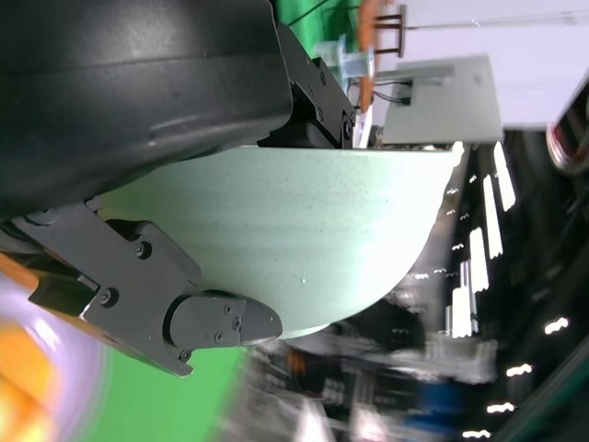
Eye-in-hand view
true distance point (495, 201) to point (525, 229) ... 70 cm
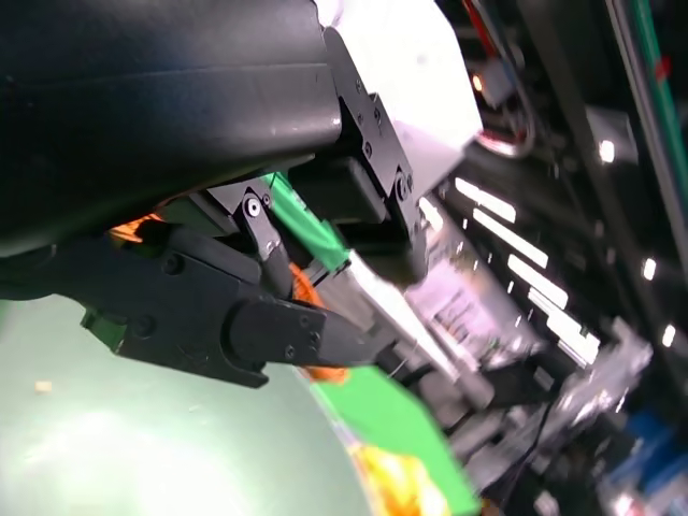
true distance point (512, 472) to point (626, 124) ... 246 cm
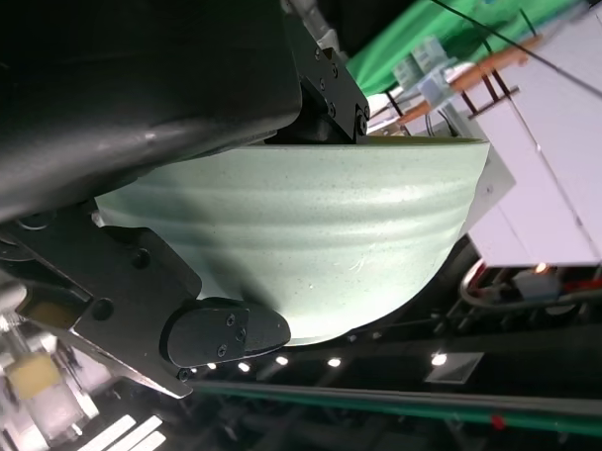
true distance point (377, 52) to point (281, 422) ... 406 cm
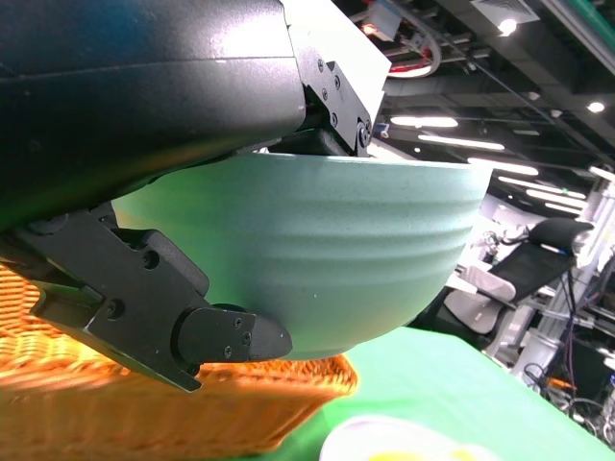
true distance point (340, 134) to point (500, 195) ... 571 cm
